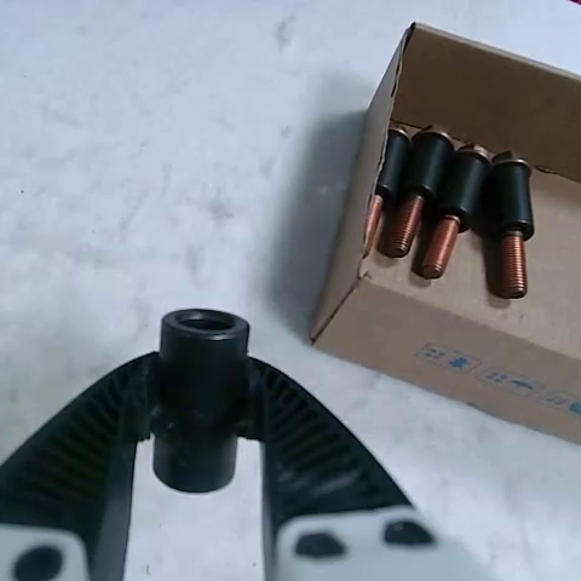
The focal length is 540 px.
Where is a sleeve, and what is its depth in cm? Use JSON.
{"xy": [203, 345], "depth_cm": 12.1}
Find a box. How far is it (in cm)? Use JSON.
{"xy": [460, 345], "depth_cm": 18.0}
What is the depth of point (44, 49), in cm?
28.0
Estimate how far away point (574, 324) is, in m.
0.233
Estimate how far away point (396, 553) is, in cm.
7.3
